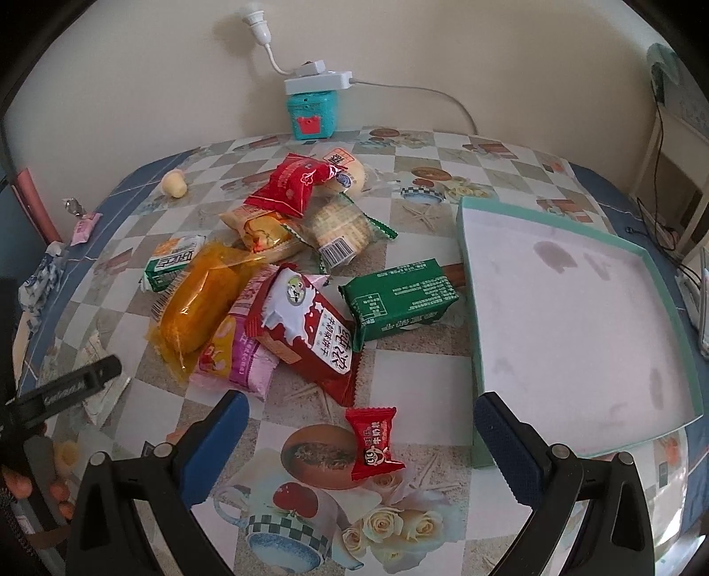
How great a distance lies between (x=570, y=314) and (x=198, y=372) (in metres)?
0.29

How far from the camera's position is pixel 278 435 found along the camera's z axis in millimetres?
150

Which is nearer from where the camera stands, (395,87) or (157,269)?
(157,269)

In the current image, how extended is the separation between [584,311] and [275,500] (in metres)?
0.28

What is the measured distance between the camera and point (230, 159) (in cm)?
39.8

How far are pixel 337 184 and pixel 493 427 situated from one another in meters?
0.25

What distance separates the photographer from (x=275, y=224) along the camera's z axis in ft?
0.71

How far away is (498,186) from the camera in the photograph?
0.998 ft

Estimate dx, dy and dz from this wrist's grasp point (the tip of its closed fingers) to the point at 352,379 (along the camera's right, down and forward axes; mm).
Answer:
(-6, 5, 36)

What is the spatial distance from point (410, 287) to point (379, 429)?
9.2 cm

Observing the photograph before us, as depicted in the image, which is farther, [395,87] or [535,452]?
[395,87]

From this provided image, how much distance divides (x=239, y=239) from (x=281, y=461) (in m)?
0.22

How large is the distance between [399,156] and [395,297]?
0.28 meters

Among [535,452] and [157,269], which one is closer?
[535,452]

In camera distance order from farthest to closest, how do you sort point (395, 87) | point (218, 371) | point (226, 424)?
point (395, 87) → point (218, 371) → point (226, 424)

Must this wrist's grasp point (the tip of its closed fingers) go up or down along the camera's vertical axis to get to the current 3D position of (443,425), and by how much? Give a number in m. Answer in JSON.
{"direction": "down", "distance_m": 0.032}

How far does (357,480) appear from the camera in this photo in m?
0.13

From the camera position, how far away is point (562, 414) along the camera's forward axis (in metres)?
0.14

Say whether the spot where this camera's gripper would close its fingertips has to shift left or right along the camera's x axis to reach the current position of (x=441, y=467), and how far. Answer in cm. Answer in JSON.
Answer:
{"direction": "right", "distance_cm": 4.7}

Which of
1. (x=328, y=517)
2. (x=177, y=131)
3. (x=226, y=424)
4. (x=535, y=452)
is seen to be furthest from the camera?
(x=177, y=131)

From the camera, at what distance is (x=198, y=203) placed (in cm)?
31.3

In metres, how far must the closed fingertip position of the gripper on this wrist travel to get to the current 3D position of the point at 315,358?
0.03

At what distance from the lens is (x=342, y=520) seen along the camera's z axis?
12.0 cm

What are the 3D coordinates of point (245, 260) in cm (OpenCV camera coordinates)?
(-8.4, -3.9, 18.8)

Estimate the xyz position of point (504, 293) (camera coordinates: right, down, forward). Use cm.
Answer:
(12.0, -1.6, 20.2)

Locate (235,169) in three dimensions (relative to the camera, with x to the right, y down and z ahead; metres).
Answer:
(-0.202, -0.232, 0.366)

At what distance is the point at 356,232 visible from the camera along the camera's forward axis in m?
0.22
